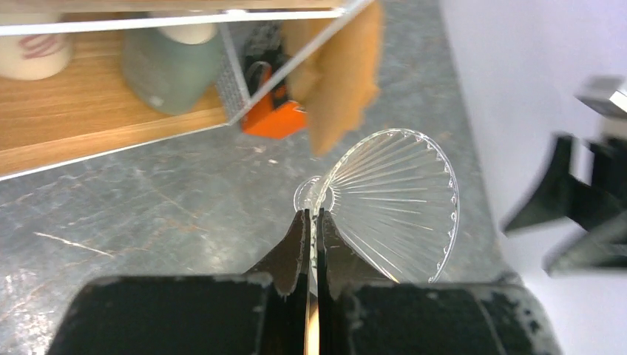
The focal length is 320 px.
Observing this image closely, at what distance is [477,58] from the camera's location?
724 mm

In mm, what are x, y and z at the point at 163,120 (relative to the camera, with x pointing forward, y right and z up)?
(354, -172, 65)

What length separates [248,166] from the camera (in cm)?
41.5

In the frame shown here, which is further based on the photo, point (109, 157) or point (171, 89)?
point (109, 157)

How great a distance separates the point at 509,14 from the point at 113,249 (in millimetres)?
804

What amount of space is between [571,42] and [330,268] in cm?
73.7

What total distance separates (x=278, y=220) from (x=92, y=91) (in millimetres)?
251

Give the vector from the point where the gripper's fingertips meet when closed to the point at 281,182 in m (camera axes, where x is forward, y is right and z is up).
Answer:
(0.288, -0.049, 0.013)

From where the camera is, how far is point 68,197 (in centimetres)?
30.9

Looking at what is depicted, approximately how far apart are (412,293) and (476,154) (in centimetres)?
76.9

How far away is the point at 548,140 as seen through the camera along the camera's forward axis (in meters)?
0.65

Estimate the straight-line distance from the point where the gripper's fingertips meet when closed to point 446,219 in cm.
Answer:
8.2

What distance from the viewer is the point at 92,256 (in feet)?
1.03

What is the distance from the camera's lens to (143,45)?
0.25m

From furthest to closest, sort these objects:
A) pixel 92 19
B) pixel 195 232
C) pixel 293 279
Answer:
pixel 195 232, pixel 92 19, pixel 293 279

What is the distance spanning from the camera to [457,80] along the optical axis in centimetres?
71.0

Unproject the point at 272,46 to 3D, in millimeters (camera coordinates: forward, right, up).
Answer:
(345, -50, 142)

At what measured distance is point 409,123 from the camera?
0.60 m

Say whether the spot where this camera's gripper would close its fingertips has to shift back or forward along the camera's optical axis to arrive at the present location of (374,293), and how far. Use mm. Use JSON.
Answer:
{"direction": "back", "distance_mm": 116}

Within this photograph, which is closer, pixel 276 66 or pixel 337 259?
pixel 337 259

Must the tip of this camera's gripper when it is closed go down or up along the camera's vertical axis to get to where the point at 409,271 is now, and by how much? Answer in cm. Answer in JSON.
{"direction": "down", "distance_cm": 3.5}

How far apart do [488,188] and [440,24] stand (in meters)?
0.38

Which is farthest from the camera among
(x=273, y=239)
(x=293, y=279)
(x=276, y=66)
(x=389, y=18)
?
(x=389, y=18)

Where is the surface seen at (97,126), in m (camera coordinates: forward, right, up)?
(0.319, -0.222, 0.052)

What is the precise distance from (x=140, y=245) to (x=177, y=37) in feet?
0.73

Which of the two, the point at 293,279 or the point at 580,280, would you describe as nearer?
the point at 293,279

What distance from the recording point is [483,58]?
712 mm
